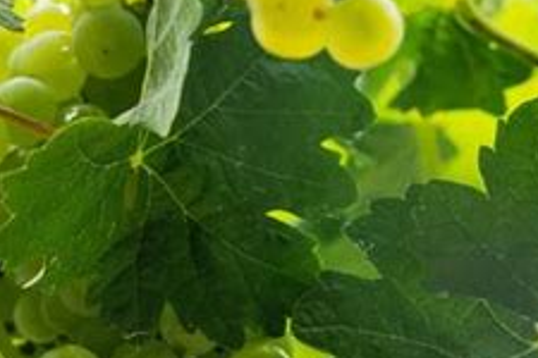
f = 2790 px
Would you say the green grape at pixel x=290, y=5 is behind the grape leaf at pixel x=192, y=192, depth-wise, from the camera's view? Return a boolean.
false

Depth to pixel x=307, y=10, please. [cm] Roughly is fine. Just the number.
51

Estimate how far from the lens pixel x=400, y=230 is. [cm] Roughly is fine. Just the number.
60

